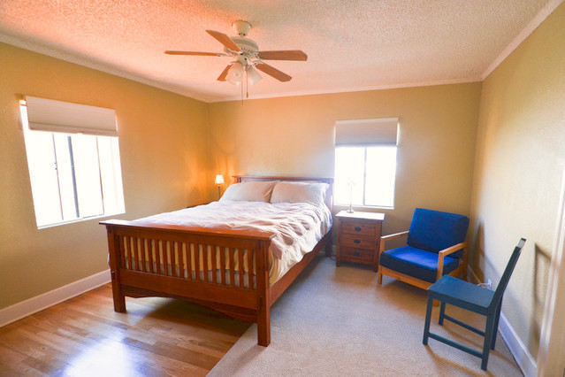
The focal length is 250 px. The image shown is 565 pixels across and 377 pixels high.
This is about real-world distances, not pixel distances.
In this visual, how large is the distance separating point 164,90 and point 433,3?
11.1ft

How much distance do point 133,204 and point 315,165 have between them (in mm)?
2588

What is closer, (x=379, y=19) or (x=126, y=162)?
(x=379, y=19)

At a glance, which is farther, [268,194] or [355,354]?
[268,194]

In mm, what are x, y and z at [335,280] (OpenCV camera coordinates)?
(630, 1087, 3012)

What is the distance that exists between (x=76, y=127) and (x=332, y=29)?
2.71 metres

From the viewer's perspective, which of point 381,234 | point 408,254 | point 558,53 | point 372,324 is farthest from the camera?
point 381,234

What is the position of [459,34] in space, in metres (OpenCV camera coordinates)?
(1.43, -1.25, 2.05)

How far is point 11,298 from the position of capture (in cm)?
225

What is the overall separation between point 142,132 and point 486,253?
4257 millimetres

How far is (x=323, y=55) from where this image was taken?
249cm

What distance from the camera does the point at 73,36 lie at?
2.14 metres

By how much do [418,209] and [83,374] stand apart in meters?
3.52

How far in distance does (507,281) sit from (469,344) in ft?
2.14

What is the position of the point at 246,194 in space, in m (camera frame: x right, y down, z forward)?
(-0.54, 0.09, 3.77)

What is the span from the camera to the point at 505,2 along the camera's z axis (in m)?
1.64

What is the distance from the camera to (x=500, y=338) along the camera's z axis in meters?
2.03

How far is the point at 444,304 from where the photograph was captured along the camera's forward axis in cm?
212

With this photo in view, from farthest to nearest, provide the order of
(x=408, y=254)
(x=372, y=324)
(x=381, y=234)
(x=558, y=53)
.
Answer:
(x=381, y=234) > (x=408, y=254) > (x=372, y=324) > (x=558, y=53)

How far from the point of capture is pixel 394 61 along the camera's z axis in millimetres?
2629

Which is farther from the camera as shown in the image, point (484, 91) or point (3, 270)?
point (484, 91)

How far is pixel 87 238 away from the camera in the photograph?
283 cm

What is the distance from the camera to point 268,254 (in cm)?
183
